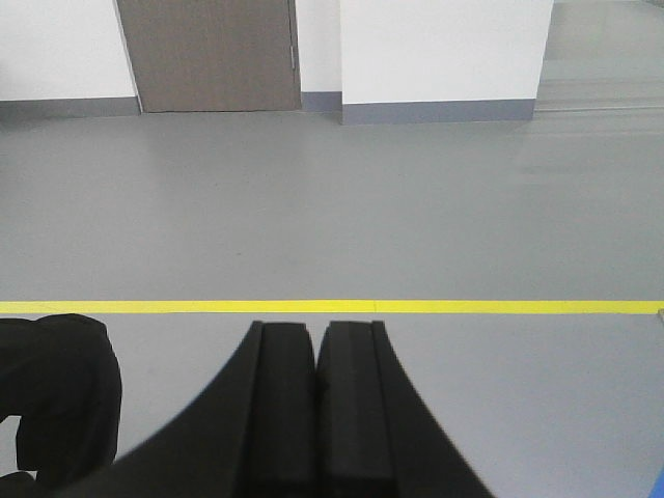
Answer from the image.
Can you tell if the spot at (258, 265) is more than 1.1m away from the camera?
Yes.
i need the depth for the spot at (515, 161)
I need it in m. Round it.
2.2
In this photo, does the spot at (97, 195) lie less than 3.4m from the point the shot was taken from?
Yes.
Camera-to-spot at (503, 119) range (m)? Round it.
2.5
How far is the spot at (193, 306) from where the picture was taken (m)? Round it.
1.5
